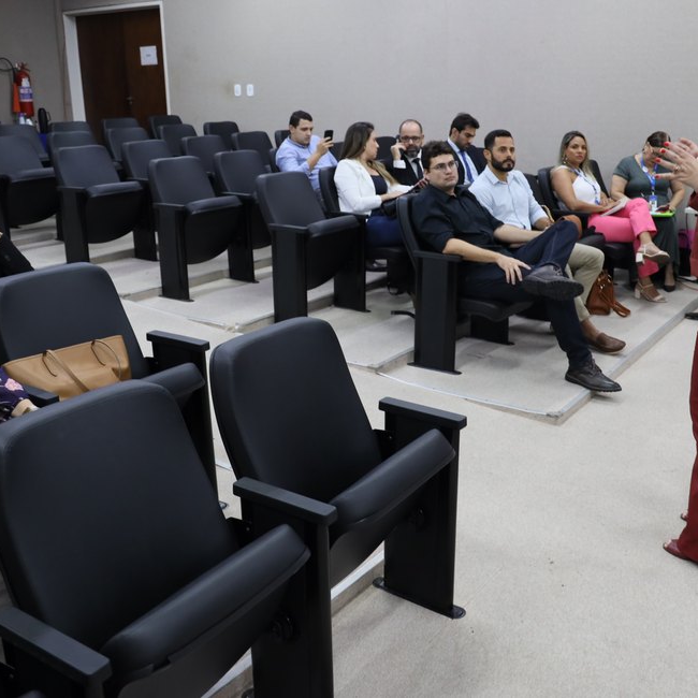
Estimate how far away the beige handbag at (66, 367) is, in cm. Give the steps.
Edges: (8, 375), (125, 344)
True size ~ 34.0 cm
Size in the image = sqrt((125 - 8)**2 + (375 - 344)**2) = 121 px
Focal length ~ 800 px
Depth = focal length * true size / size in the image = 800 * 34.0 / 121 = 224.8 cm
